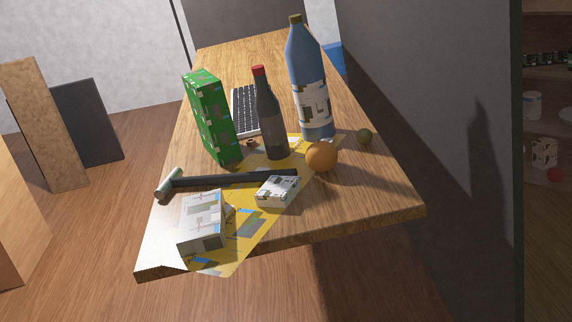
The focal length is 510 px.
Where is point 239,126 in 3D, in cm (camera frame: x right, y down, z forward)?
(-13.3, -10.0, 145.3)

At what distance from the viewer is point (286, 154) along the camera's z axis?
124.3cm

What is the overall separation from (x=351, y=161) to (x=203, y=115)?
1.231ft

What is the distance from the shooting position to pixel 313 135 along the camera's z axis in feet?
4.198

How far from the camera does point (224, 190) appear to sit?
1.163 meters

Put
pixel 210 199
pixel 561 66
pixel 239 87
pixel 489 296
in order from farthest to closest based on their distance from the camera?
1. pixel 561 66
2. pixel 239 87
3. pixel 489 296
4. pixel 210 199

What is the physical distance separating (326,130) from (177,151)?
438 millimetres

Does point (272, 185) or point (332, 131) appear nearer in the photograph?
point (272, 185)

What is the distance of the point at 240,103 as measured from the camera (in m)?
1.624

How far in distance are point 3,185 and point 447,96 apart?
6.747 ft

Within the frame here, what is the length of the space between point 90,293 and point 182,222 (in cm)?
139.0

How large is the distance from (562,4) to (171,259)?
5.511 feet

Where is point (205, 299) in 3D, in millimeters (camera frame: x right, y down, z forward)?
(-311, 538, 1965)

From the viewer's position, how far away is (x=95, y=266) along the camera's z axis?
2.341 metres

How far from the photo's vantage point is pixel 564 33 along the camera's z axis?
2013 mm

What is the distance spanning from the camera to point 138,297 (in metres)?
2.071

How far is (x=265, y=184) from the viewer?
3.558 feet

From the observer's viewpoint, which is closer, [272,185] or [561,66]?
[272,185]

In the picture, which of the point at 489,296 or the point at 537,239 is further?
the point at 537,239

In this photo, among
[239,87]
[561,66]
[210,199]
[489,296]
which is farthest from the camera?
[561,66]

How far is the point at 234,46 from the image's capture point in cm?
243.0

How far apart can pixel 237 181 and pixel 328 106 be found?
11.81 inches

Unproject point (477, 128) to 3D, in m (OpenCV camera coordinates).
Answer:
(0.393, -0.066, 1.038)
